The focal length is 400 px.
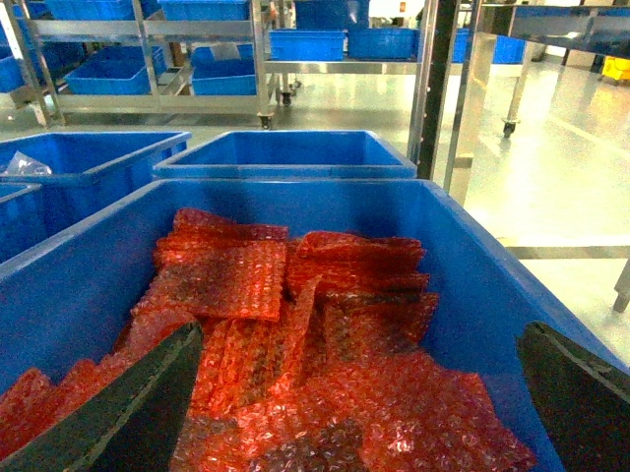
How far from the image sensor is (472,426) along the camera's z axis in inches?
8.45

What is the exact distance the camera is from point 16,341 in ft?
0.827

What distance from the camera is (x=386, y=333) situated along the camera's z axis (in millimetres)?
373

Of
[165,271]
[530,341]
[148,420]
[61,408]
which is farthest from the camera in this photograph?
[165,271]

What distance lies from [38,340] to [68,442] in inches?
10.38

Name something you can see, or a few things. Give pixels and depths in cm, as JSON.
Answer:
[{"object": "crumpled bubble-wrap sheets", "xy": [295, 334], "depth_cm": 31.9}]

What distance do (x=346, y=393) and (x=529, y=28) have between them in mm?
638

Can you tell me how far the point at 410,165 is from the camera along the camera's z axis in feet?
1.776

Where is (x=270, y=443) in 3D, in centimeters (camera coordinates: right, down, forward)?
(-2.9, 11.4, 22.2)

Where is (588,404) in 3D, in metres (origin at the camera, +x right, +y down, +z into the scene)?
(0.053, 0.032, 0.078)

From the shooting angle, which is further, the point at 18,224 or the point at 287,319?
the point at 18,224

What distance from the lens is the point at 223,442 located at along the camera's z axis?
0.227 m

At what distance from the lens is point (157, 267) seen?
0.444 m

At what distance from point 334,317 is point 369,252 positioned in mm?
84

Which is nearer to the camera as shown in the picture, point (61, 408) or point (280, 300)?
point (61, 408)

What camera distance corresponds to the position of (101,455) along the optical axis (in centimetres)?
6.1

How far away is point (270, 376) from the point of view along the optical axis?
0.290 meters

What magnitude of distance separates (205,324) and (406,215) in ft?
0.943
